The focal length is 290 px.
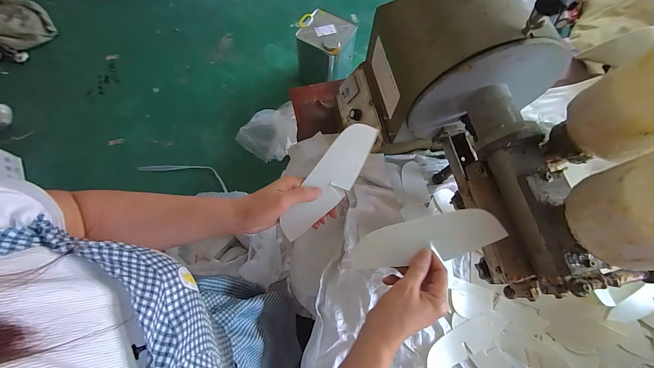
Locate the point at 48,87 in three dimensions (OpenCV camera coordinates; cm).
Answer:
(-149.8, -52.1, 154.1)

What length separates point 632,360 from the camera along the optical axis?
53.2cm

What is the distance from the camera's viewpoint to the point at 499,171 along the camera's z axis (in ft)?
1.36

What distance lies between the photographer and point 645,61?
0.28 metres

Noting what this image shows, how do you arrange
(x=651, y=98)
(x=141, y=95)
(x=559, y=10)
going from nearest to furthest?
(x=651, y=98) → (x=559, y=10) → (x=141, y=95)

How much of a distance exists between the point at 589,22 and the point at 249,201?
2.37 m

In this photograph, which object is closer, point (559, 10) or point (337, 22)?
point (559, 10)

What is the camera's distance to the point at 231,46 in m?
1.68

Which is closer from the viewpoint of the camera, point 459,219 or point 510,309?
point 459,219

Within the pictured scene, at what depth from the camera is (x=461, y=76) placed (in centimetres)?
39.5

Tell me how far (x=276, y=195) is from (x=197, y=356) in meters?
0.19

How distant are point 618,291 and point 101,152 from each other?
194.5cm

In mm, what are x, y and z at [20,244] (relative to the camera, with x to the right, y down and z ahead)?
(-216, 43, 203)

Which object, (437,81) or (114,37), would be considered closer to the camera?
(437,81)

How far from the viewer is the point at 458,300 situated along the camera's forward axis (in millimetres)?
567

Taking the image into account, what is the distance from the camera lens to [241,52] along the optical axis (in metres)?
1.67

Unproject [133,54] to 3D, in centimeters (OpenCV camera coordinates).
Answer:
(-111.5, -74.7, 165.1)

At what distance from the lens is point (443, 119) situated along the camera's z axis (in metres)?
0.50

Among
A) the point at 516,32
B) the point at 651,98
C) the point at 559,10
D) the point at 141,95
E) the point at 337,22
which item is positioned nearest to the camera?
the point at 651,98

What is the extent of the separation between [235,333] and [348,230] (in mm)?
268

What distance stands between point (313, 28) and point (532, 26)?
1202mm

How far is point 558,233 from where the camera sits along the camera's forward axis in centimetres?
34.2

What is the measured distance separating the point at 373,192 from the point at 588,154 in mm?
326
